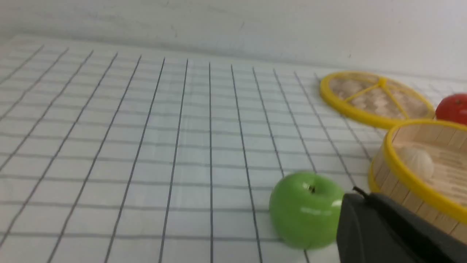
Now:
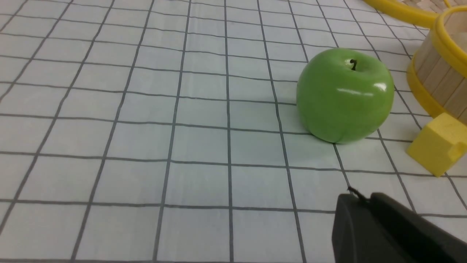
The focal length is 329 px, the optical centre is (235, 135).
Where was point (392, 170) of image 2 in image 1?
out of view
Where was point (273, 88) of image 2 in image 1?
[251, 197]
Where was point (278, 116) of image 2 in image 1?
[255, 224]
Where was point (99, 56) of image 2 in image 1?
[100, 173]
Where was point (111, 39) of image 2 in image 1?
[111, 156]
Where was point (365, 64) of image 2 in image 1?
[322, 188]
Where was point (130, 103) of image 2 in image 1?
[126, 218]
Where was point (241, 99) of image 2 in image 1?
[223, 208]
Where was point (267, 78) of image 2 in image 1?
[246, 186]
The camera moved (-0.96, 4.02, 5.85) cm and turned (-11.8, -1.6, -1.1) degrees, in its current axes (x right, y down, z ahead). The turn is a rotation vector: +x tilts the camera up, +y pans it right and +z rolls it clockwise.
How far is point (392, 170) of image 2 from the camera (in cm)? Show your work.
Match in image 1: out of view, so can't triangulate
Depth: about 28.3 cm
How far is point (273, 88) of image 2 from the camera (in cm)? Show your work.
Match in image 1: (251, 197)
Lens distortion: small
With the camera's turn undone = (251, 197) rotated by (11.8, 1.6, 1.1) degrees = (259, 129)
Parallax in y = 129 - 88 = 41 px
Pixels from centre = 129 - 135 = -6 px
Depth = (focal length * move down - pixels from centre * move ahead) / parallax = (329 * 4.02 - (-6) * 5.85) / 41 = (1322.58 - (-35.1)) / 41 = 1357.68 / 41 = 33.1 cm
